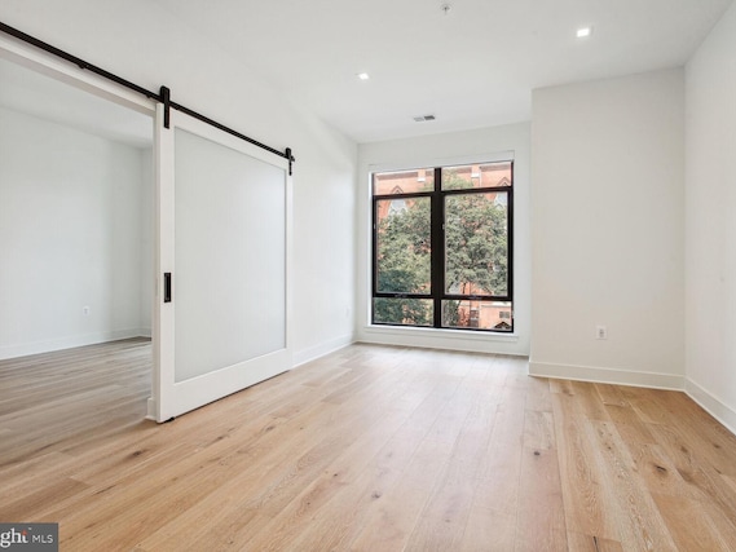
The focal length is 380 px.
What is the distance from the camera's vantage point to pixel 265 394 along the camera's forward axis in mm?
3102

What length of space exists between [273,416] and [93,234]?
4.44 m

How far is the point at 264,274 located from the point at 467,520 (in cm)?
262

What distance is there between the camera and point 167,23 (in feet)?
8.54

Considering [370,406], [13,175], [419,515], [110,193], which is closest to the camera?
[419,515]

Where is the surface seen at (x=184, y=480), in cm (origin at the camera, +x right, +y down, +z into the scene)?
(-86, 96, 184)

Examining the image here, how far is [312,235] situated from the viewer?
4.30 meters

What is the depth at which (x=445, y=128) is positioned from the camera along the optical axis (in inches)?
183

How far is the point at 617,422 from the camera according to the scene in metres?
2.47

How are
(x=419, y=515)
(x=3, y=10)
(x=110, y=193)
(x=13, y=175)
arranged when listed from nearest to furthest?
(x=419, y=515) → (x=3, y=10) → (x=13, y=175) → (x=110, y=193)

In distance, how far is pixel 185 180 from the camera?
2.76 m

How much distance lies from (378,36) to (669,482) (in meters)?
3.24

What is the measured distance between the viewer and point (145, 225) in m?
6.08

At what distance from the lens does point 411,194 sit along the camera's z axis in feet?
16.8

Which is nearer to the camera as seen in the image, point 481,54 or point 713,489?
point 713,489

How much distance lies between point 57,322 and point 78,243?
104cm

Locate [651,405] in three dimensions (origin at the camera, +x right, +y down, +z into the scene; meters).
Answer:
(2.12, 0.97, 2.78)

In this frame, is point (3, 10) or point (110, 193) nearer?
point (3, 10)

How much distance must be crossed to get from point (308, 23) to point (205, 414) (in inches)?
111

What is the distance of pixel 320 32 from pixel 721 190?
9.89 feet

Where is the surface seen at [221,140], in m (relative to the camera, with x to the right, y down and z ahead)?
(-1.13, -1.05, 3.01)

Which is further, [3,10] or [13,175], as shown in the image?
[13,175]

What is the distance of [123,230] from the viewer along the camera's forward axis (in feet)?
19.1
